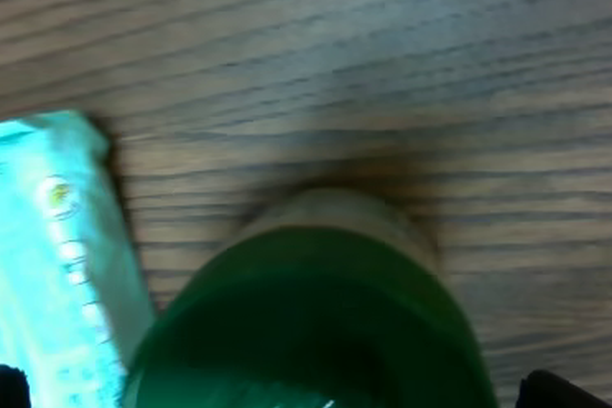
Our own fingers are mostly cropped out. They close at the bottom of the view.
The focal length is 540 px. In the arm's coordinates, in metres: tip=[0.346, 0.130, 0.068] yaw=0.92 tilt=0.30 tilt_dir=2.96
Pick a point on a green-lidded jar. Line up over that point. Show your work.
Green-lidded jar: pixel (310, 394)
Going straight down, the gripper lands at: (273, 395)
Gap right in the picture ~ 0.007 m
Gap up in the picture ~ 0.005 m
Picture right, in the arm's axes = (cos(yaw), sin(yaw)) = (cos(0.92), sin(0.92)) = (0.606, 0.796)
Picture up, in the arm's axes = (-sin(yaw), cos(yaw)) = (-0.796, 0.606)
Move = gap right * picture right + gap up * picture up = 0.007 * (0.606, 0.796) + 0.005 * (-0.796, 0.606) = (0.000, 0.009) m
Target = tip + move = (0.346, 0.130) + (0.000, 0.009) = (0.346, 0.139) m
Distance to move = sqrt(0.000**2 + 0.009**2) = 0.009 m
Lined up before moving (within 0.02 m)? 0.009 < 0.02, so yes
